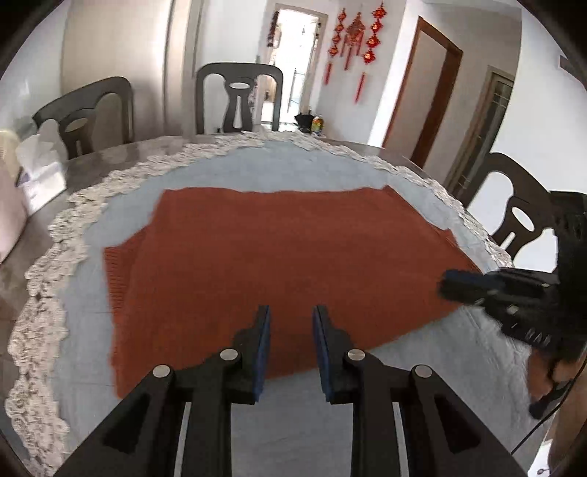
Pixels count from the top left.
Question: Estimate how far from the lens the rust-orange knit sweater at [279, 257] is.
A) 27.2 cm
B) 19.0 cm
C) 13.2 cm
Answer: B

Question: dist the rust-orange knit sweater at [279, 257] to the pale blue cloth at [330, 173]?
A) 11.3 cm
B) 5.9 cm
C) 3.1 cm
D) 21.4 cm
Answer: D

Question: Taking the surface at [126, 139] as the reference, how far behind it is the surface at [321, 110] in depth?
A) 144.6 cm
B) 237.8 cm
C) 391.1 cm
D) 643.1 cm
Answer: B

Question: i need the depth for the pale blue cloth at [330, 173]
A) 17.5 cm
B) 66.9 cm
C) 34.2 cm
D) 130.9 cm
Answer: C

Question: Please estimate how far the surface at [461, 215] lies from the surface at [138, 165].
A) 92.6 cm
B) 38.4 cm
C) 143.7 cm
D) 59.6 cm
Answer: D

